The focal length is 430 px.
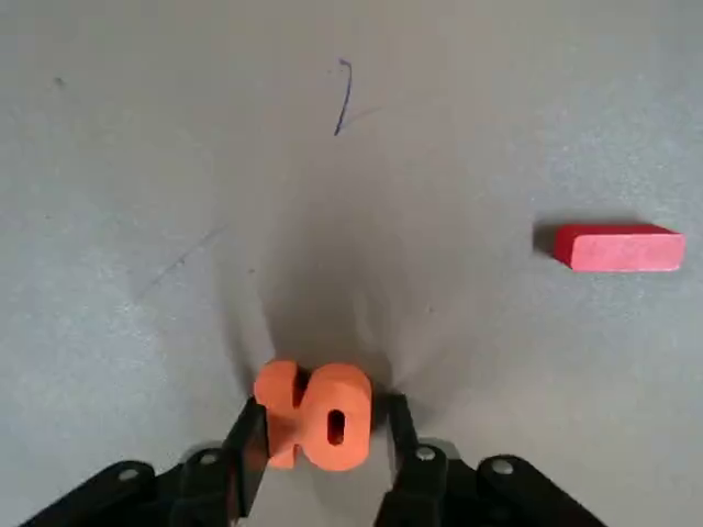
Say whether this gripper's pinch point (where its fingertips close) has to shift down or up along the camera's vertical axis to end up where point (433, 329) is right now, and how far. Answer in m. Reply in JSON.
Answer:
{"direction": "up", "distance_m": 0.033}

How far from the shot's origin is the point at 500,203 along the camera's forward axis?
5.20 inches

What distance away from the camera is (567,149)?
12.6 centimetres

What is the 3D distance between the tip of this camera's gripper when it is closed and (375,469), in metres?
0.031

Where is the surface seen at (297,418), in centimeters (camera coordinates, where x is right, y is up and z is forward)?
(-1.8, -5.0, 14.0)

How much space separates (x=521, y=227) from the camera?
0.439ft

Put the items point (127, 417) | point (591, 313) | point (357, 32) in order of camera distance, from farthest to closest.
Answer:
point (127, 417)
point (591, 313)
point (357, 32)

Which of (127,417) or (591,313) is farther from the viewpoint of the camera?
(127,417)

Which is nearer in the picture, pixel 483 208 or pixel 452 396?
pixel 483 208

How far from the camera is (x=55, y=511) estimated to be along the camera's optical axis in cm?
9.0

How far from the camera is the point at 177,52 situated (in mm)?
123

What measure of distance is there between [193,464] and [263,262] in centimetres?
6.3

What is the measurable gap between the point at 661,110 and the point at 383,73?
0.266 feet

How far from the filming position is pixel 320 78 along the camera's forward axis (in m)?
0.123

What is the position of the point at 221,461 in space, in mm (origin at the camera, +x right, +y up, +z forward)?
(-33, -50, 107)

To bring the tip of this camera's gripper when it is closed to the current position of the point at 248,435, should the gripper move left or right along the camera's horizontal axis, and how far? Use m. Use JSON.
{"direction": "left", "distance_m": 0.022}

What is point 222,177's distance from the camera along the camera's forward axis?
0.437ft

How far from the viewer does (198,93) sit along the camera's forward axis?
126mm

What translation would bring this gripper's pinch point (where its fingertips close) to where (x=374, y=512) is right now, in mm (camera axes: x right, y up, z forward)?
(17, -45, 15)

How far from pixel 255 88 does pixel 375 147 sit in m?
0.039

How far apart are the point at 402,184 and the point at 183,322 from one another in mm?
89

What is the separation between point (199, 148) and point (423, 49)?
73 millimetres

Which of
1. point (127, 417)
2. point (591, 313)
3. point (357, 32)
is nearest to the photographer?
point (357, 32)

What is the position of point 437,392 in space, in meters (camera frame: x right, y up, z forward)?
(0.031, -0.046, 0.153)

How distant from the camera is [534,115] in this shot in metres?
0.124

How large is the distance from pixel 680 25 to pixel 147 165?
15.8 centimetres
